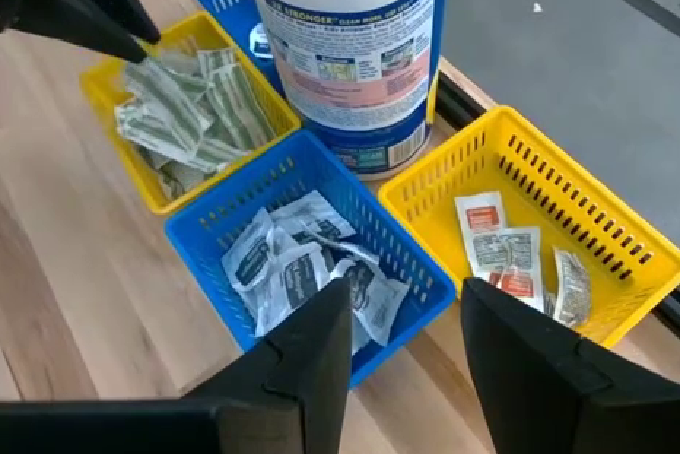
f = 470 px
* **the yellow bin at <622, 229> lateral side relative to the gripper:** Right.
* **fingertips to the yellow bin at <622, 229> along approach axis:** 170 millimeters.
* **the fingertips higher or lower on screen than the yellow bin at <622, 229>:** Lower.
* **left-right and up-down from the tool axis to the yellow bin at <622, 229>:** Right: 145 millimeters / down: 54 millimeters.
